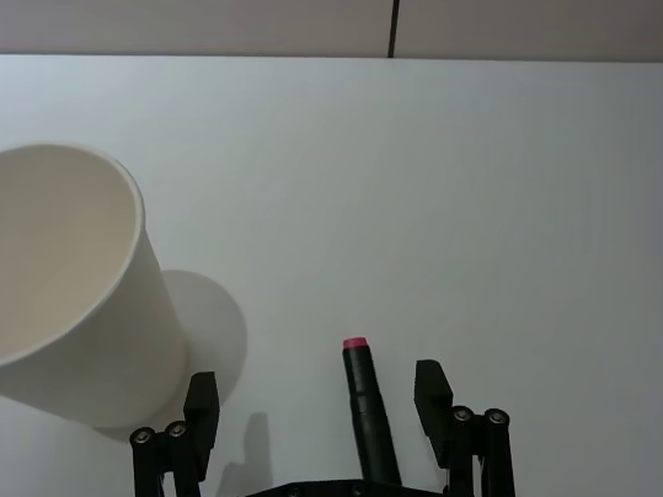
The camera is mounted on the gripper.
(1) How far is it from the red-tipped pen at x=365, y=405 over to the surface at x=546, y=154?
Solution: 0.212 m
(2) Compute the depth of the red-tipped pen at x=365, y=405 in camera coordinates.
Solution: 0.219 m
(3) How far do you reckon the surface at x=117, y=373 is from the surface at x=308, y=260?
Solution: 0.131 m
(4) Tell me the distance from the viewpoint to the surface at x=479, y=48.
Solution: 0.376 m
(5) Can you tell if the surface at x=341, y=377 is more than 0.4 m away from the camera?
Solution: Nope
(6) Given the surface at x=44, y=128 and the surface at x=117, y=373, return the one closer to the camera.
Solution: The surface at x=117, y=373
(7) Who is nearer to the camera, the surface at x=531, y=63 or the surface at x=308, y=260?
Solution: The surface at x=308, y=260
